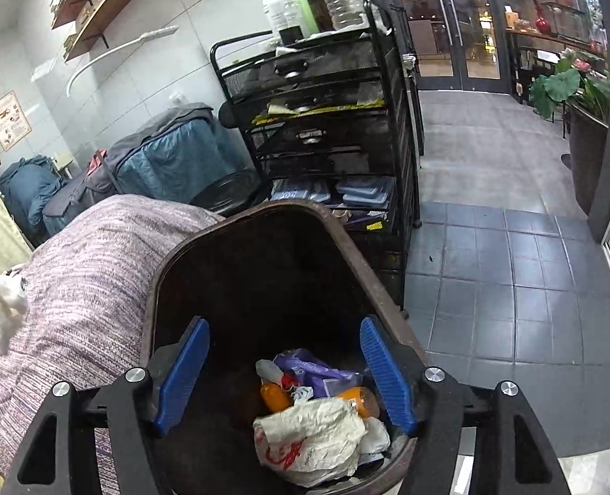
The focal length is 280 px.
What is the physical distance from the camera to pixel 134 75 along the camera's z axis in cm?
111.1

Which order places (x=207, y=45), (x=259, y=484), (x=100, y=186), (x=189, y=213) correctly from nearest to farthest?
(x=259, y=484) < (x=189, y=213) < (x=100, y=186) < (x=207, y=45)

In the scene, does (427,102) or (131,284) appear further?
(427,102)

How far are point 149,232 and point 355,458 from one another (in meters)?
0.386

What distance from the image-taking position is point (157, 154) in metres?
0.817

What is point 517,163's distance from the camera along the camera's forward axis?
4.617 ft

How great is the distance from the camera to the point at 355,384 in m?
0.360

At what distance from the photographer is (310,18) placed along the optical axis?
43.1 cm

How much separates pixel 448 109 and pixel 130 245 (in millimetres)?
3075

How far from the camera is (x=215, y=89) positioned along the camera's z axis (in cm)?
105.0

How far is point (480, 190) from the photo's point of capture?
1.298 metres

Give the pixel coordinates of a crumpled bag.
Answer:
(312, 442)

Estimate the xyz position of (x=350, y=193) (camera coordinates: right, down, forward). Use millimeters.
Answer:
(102, -121, 608)

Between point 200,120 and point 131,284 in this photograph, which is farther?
point 200,120

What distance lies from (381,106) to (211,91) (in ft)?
3.109

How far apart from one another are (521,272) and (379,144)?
0.804 m

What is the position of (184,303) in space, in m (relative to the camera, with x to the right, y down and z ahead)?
(-0.141, 0.066, 0.302)

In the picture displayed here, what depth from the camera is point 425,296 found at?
2.950 feet
